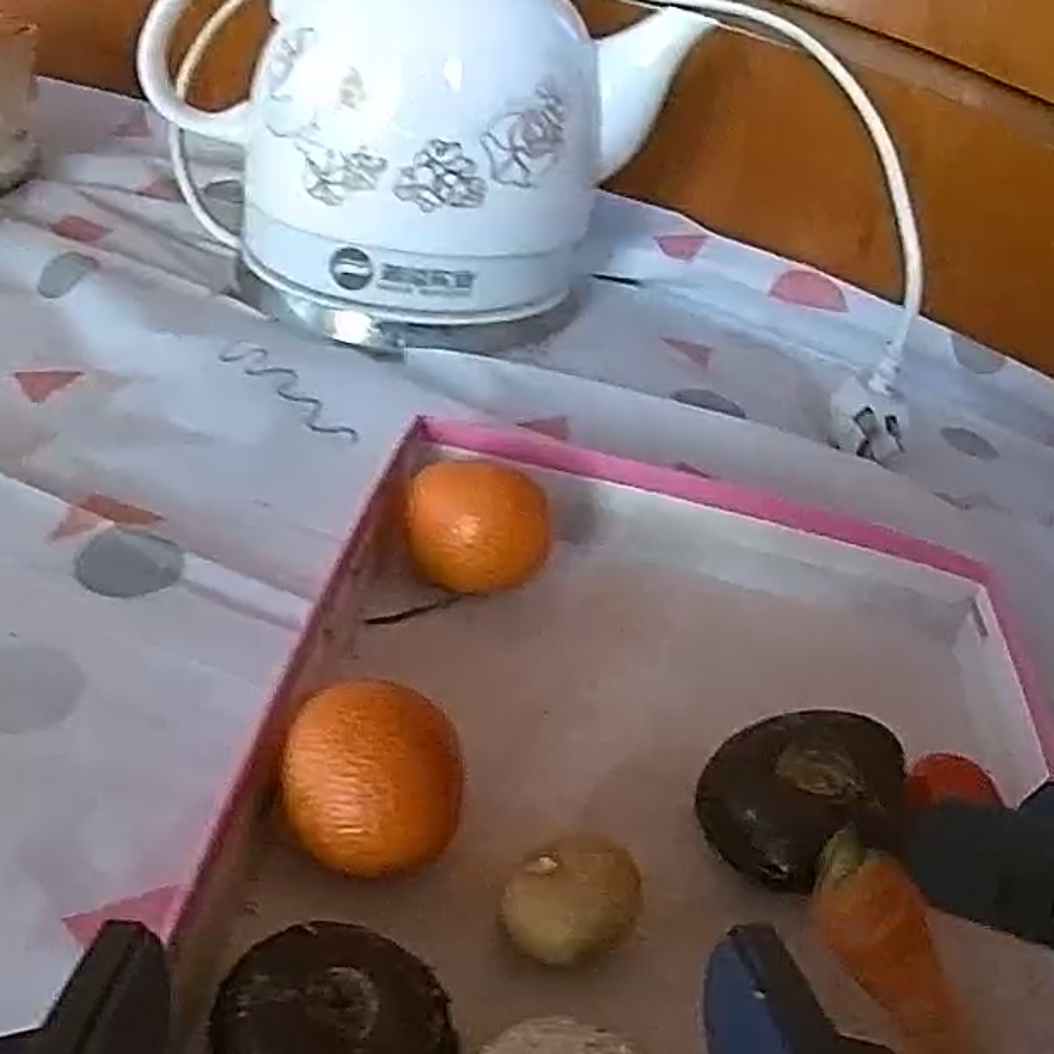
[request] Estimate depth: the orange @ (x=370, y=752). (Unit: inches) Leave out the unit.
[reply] 7.7
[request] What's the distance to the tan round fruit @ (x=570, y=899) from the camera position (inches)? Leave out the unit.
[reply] 7.6
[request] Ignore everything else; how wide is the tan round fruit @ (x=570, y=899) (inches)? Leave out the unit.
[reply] 1.1
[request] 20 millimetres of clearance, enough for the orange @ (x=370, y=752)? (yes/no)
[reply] no
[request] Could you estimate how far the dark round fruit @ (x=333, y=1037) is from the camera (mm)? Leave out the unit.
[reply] 163
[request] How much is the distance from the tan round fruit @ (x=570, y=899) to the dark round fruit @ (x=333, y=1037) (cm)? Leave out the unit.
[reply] 5.4
